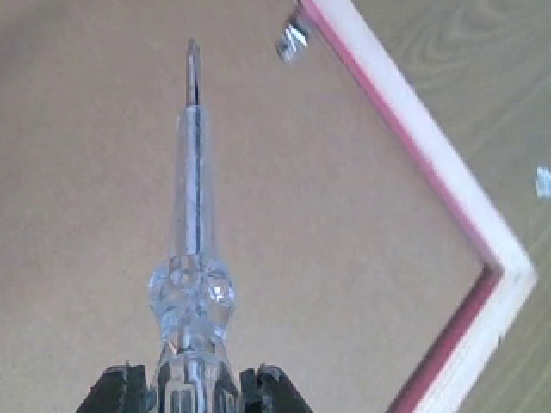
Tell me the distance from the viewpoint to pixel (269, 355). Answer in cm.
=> 21.8cm
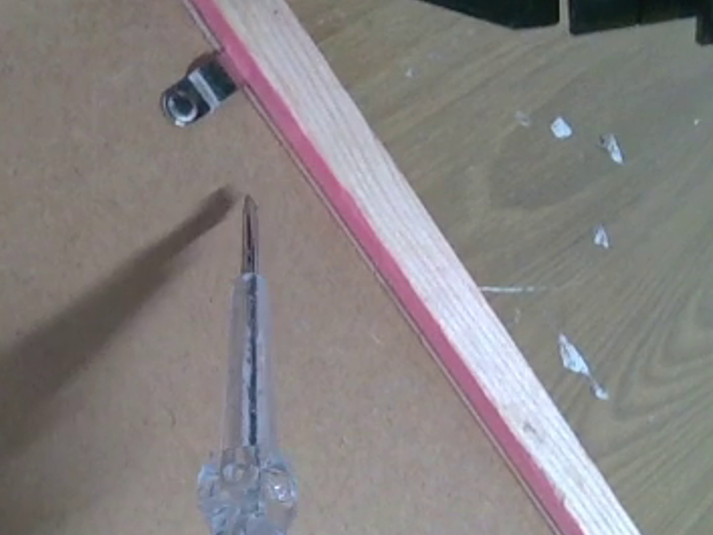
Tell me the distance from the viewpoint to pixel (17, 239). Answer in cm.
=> 13.3cm
